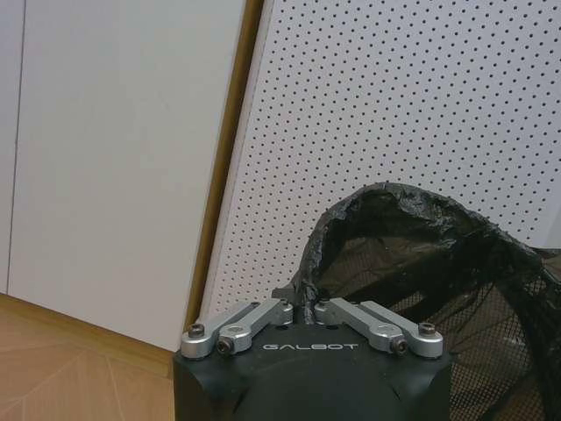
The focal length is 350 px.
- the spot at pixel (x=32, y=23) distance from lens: 24.2 inches.
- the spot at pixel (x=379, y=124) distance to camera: 22.3 inches.
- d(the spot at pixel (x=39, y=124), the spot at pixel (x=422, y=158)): 27.8 inches.
